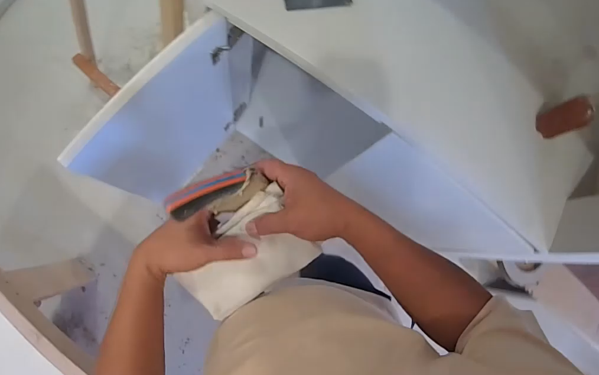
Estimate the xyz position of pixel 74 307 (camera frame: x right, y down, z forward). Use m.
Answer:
(-0.897, 0.494, 1.205)

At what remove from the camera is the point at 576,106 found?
0.498m

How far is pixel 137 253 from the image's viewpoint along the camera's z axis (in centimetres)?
37.5

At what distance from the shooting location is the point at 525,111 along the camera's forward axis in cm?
58.5

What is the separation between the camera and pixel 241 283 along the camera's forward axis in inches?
17.09

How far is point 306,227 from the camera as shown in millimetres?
388

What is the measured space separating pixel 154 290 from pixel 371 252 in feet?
0.798

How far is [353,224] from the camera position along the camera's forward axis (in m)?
0.388

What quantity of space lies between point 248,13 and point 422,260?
17.87 inches

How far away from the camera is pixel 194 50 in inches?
23.82

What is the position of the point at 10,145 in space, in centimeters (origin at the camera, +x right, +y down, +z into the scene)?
(-120.0, -16.7, 115.9)

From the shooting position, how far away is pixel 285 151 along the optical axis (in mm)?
1284

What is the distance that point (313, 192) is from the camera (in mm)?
397

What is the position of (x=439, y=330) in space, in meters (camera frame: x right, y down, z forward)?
(0.165, 0.167, 0.382)

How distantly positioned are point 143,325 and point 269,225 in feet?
0.606
